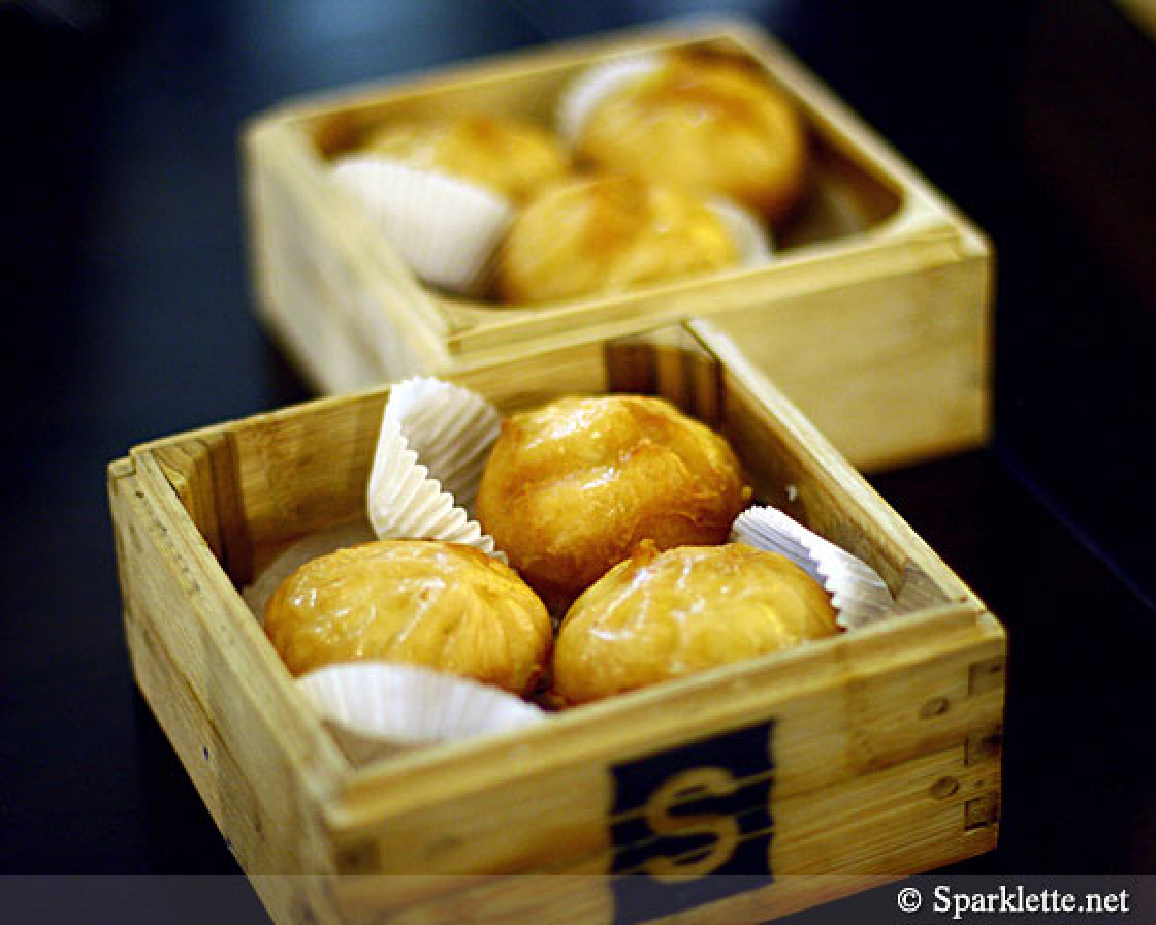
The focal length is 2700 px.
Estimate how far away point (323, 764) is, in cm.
44.7
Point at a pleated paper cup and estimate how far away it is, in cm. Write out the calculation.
Pixel: (407, 707)
Edges: (306, 696), (546, 715)
Size in pixels = sqrt((546 - 306)^2 + (715 - 696)^2) = 241 px
Physical size ≈ 4.2 cm
Depth = focal length * physical size / size in pixels = 2700 * 4.2 / 241 = 47.1 cm
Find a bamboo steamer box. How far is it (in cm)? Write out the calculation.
Pixel: (795, 312)
Edges: (250, 207), (987, 306)
Size in pixels = sqrt((987 - 250)^2 + (306 - 207)^2) = 744 px
Physical size ≈ 17.5 cm
Depth = focal length * physical size / size in pixels = 2700 * 17.5 / 744 = 63.5 cm
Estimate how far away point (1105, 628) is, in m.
0.570
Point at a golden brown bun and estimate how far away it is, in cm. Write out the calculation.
Pixel: (411, 612)
Edges: (269, 599), (550, 624)
Size in pixels = sqrt((550 - 269)^2 + (624 - 599)^2) = 282 px
Physical size ≈ 5.2 cm
Depth = focal length * physical size / size in pixels = 2700 * 5.2 / 282 = 49.8 cm
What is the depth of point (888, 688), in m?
0.470
